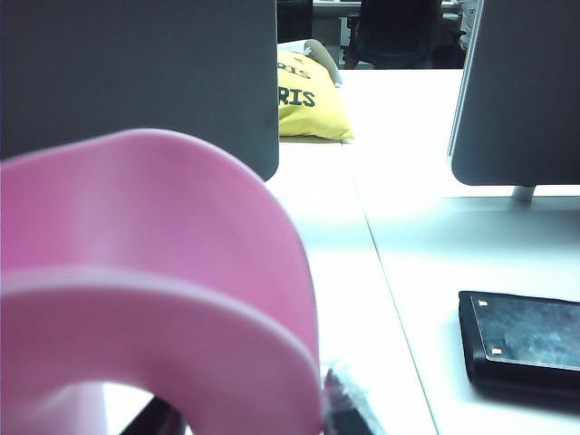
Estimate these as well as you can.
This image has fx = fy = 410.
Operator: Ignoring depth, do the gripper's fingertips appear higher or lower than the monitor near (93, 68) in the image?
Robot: lower
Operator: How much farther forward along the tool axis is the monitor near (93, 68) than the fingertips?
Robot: 14.3 in
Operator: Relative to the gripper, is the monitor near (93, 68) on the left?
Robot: yes
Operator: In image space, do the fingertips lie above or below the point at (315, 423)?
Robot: above
